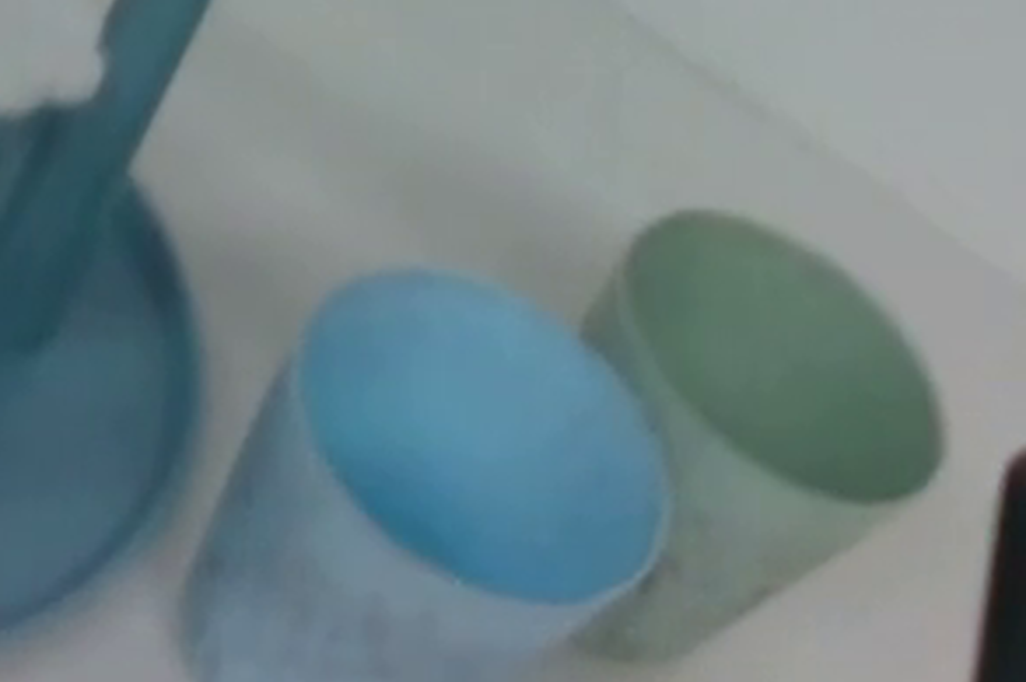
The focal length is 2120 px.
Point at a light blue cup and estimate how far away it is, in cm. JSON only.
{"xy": [446, 487], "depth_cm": 42.8}
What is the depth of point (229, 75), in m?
0.58
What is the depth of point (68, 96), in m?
0.34
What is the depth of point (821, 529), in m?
0.43
